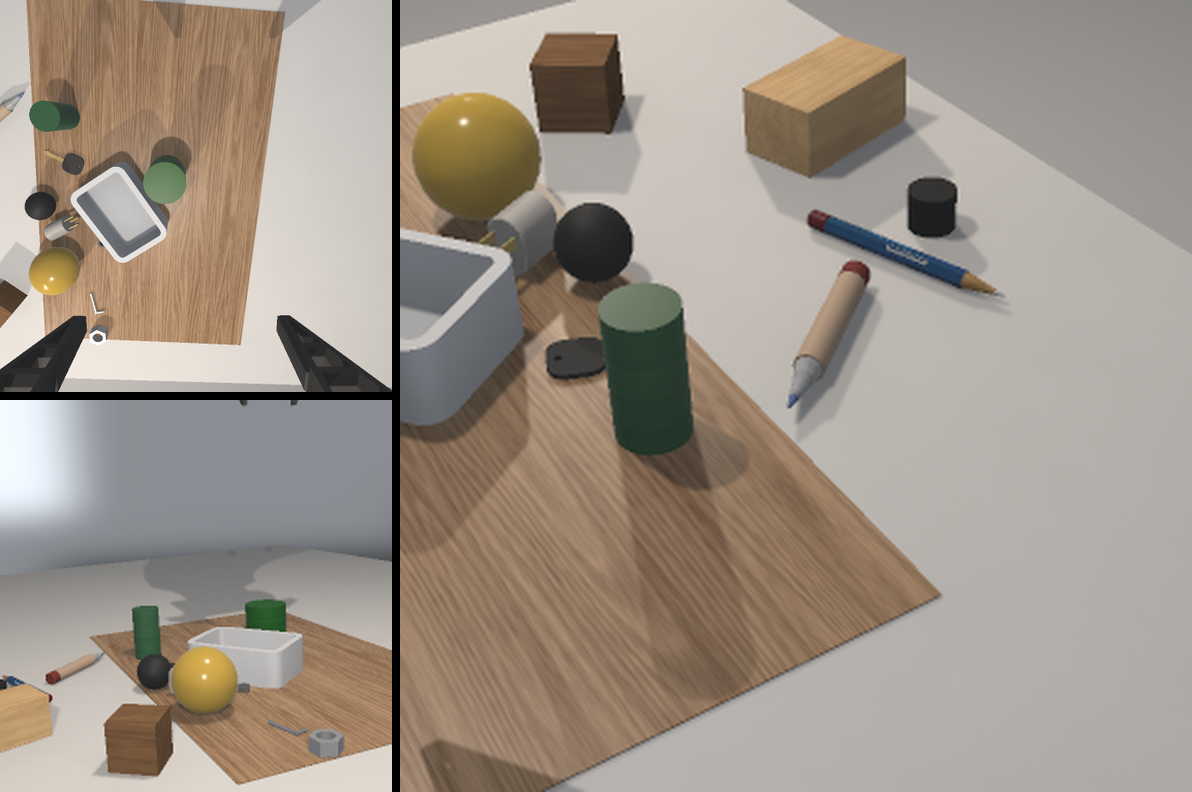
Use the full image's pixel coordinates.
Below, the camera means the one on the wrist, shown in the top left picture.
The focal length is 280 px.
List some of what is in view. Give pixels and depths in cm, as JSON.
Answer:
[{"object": "charger", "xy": [60, 227], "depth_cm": 38.3}, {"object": "cylinder", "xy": [165, 179], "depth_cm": 34.1}, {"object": "ball", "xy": [40, 205], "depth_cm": 37.0}, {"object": "tray", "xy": [121, 213], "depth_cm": 41.5}, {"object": "key", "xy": [69, 162], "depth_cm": 39.1}]

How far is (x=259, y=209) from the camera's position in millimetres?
430

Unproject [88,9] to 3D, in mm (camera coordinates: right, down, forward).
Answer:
(-136, -238, 342)

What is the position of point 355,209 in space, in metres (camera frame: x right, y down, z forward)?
(0.243, 0.019, 0.438)

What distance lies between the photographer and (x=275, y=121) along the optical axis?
39.5cm

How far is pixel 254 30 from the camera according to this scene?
0.361 metres

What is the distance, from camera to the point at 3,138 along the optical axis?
0.380 meters

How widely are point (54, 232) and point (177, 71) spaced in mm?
277

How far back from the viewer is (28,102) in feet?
1.211

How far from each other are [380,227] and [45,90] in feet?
1.743

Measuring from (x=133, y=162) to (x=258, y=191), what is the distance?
0.188m

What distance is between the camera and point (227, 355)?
499 mm

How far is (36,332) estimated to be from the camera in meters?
0.467

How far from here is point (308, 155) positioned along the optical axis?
41.1 cm
